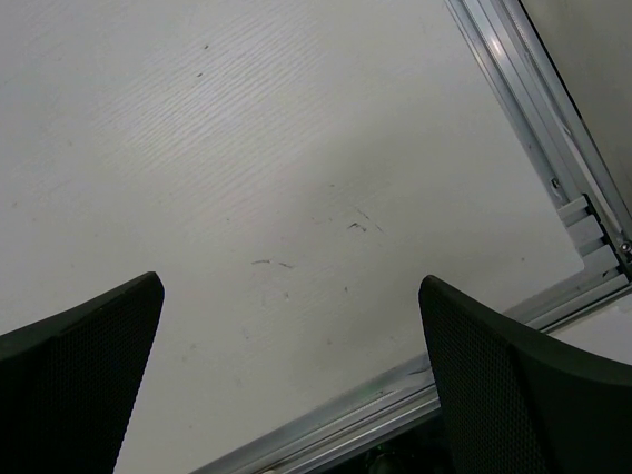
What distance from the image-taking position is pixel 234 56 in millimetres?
335

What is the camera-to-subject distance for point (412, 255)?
1.185 ft

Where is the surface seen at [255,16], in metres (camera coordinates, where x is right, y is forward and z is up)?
(-0.046, 0.328, 0.168)

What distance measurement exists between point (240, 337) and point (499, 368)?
0.318 metres

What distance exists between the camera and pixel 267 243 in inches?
14.36

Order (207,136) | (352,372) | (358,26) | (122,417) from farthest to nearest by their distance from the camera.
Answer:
(352,372) → (207,136) → (358,26) → (122,417)

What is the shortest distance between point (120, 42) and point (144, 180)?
0.109m

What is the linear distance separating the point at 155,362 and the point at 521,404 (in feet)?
1.221

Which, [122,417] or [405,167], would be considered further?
[405,167]

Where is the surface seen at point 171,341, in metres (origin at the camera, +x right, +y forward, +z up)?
(-0.129, 0.387, -0.093)

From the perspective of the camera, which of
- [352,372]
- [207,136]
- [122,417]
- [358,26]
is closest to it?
[122,417]

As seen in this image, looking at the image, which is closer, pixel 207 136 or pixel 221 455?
pixel 207 136

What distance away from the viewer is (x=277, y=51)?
33.3cm

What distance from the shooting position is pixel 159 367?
39.3 centimetres

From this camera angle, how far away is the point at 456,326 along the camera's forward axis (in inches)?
4.48

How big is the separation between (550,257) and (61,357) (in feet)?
1.187

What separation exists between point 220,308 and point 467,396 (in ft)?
0.980

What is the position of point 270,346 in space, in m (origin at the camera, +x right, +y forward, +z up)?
(-0.040, 0.384, -0.096)

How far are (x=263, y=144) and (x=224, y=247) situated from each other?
92 mm

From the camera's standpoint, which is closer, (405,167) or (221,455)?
(405,167)

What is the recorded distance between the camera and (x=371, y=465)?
38.0cm

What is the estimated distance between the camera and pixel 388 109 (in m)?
0.338

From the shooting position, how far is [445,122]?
339mm
